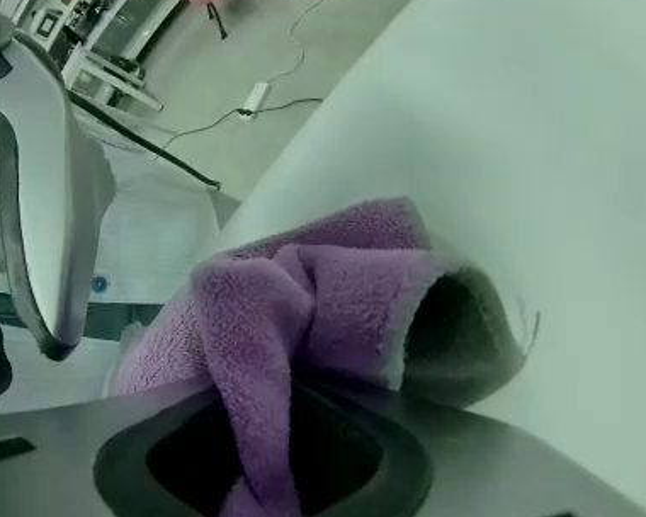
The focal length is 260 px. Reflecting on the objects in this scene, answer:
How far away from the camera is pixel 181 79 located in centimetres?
127.7

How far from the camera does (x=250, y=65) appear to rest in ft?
3.56

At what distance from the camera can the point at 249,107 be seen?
104.6cm

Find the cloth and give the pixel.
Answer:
(318, 296)

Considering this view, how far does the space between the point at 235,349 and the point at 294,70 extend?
4.187 ft

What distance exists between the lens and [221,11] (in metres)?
1.23

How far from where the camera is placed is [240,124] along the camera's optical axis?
1.06 metres

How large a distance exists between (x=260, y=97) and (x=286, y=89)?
12.8 cm

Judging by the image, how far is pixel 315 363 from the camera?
0.306 ft

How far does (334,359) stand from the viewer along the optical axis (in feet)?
0.30

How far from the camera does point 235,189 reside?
103.5 cm

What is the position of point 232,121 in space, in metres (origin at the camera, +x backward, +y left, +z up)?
(-1.083, 0.420, 0.665)

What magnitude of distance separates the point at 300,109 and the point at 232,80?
20.38 inches

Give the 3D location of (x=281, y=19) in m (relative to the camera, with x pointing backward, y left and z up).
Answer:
(-1.053, 0.164, 1.288)
